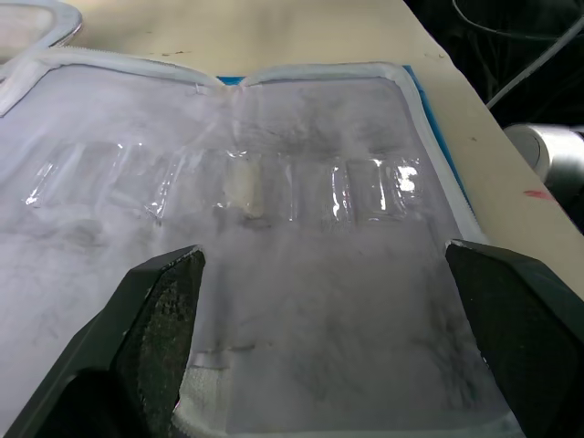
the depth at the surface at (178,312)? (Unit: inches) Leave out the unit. 3.0
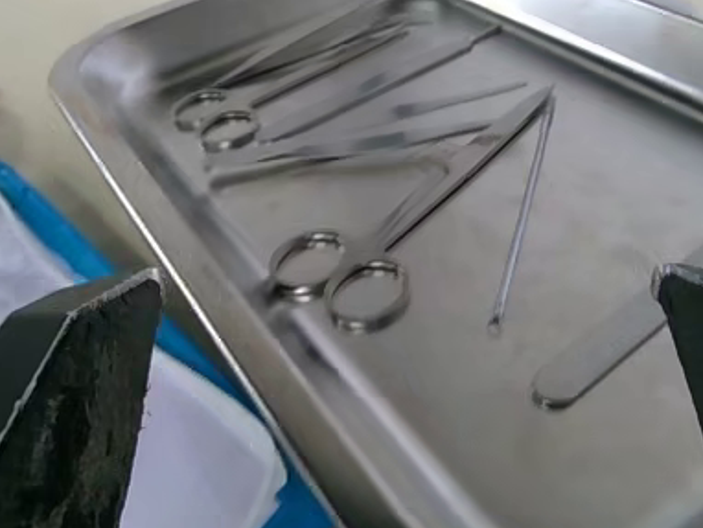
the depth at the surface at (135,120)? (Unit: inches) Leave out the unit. 10.6
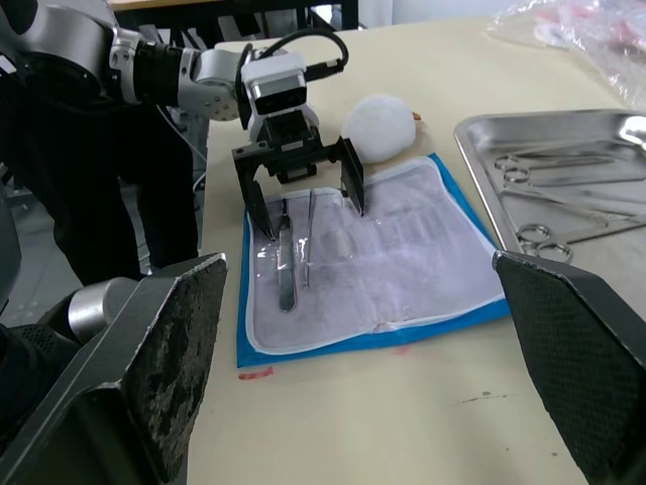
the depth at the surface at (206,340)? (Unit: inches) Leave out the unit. 3.3
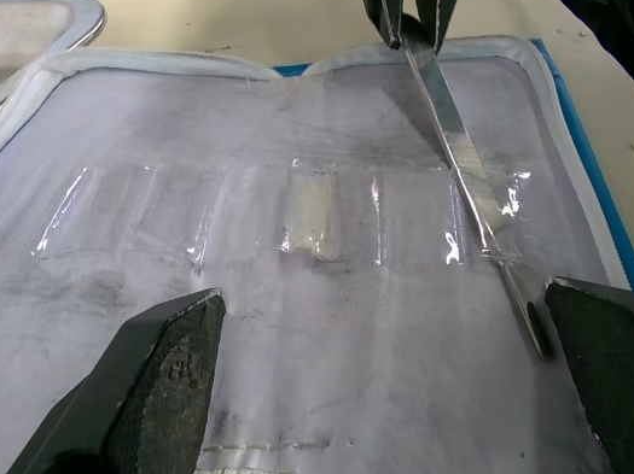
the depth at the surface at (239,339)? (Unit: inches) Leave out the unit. 4.0
